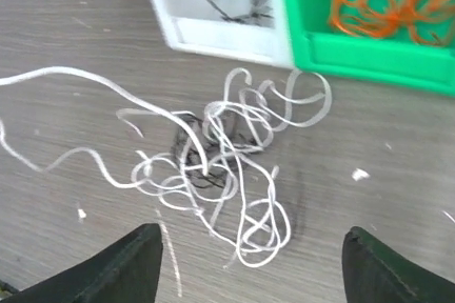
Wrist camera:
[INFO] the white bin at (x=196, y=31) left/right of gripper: left
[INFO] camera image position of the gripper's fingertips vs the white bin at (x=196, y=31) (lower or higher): lower
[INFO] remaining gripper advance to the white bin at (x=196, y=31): 23 centimeters
